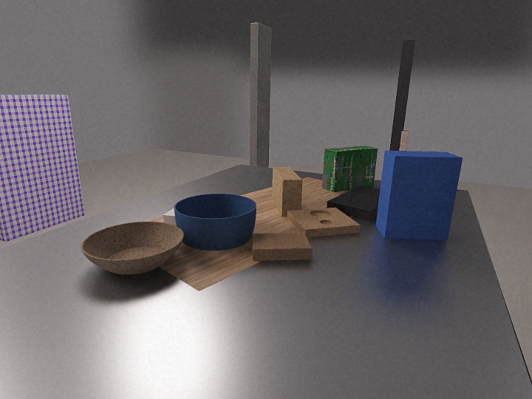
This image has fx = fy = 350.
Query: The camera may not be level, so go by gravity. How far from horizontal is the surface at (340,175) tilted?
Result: about 90°
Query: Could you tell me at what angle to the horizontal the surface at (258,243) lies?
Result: about 0°
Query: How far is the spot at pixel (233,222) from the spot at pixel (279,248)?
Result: about 7.6 centimeters
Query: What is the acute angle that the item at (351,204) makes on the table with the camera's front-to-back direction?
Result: about 38°
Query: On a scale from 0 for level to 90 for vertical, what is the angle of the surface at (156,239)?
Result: about 45°
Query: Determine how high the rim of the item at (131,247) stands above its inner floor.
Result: about 3.0 centimeters
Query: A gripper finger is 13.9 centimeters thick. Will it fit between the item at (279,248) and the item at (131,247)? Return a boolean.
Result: false
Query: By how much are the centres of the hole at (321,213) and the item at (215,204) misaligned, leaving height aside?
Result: about 19.2 centimeters
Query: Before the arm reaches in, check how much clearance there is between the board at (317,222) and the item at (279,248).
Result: about 2.3 centimeters
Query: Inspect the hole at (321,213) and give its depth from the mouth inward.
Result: about 0.6 centimeters
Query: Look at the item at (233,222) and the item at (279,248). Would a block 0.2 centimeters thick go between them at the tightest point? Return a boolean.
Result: true
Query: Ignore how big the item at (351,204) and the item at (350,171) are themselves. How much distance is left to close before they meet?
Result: about 3.8 centimeters
